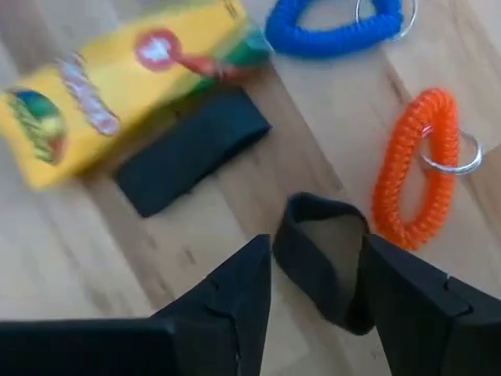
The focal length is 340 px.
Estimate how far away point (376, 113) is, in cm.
13.9
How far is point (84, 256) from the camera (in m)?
0.129
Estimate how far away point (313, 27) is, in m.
0.139
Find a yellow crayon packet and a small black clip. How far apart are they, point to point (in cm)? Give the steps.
Yellow crayon packet: at (117, 89), depth ≈ 11.4 cm
Small black clip: at (323, 260), depth ≈ 12.1 cm
Gap across the image ≈ 9.2 cm
Depth gap = 12.1 − 11.4 = 0.7 cm
Straight-line distance = √(gap across the image² + depth gap²) = √(9.2² + 0.7²) = 9.2 cm
